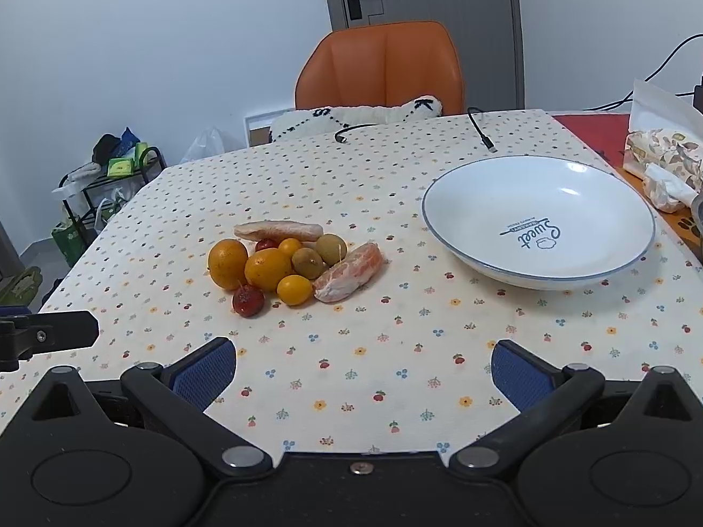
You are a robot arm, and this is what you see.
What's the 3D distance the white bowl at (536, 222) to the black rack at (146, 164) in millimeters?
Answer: Around 1934 millimeters.
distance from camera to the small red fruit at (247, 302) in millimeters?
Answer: Its depth is about 308 millimeters.
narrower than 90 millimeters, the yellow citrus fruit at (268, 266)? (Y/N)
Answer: Y
